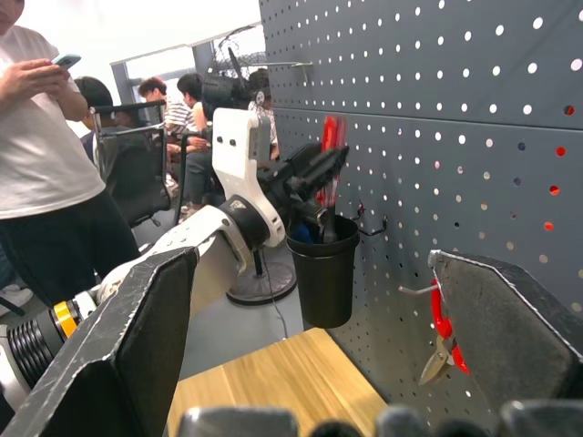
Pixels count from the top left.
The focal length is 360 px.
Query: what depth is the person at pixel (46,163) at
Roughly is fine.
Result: about 981 mm
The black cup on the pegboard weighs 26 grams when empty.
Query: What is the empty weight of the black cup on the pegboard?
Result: 26 grams
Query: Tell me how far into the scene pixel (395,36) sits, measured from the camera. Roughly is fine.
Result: about 311 mm
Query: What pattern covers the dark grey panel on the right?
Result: Rows of small round holes
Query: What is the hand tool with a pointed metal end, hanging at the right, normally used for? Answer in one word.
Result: Cutting
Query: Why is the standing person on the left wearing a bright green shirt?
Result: The standing person's shirt is white, not bright green.
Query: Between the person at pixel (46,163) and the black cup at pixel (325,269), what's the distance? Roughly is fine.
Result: about 957 mm
